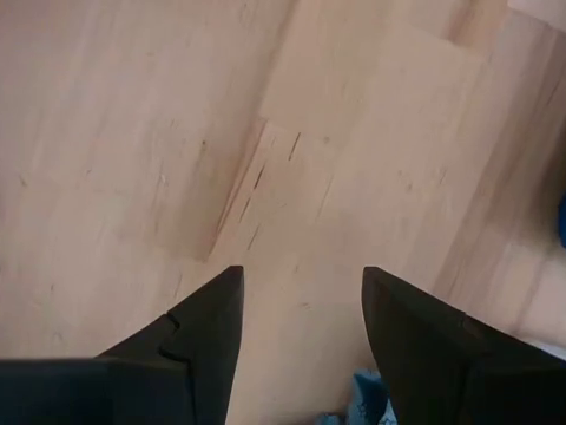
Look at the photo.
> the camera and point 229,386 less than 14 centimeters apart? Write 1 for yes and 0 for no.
1
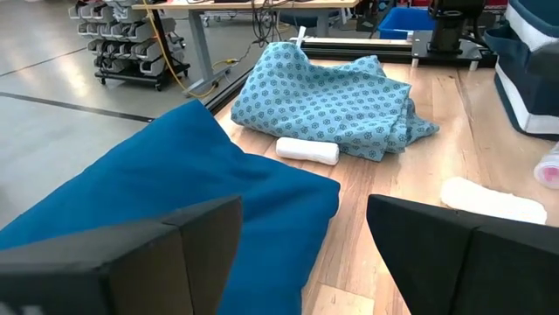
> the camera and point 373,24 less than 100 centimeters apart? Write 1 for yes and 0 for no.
0
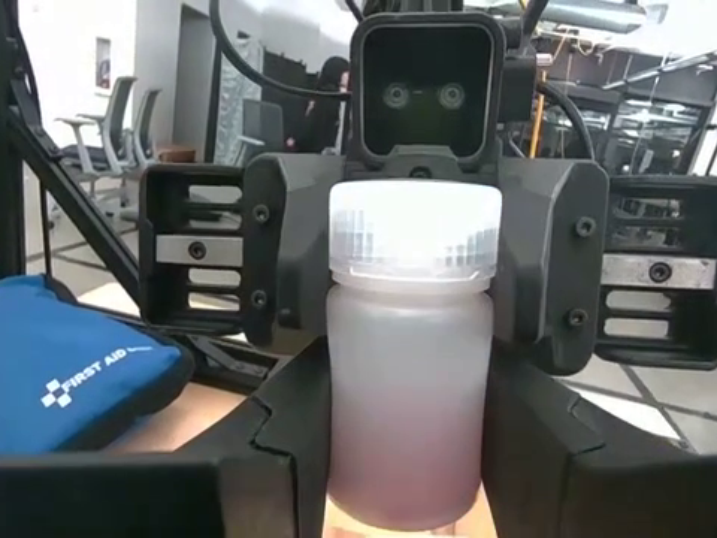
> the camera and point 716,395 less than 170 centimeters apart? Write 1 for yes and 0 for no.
0
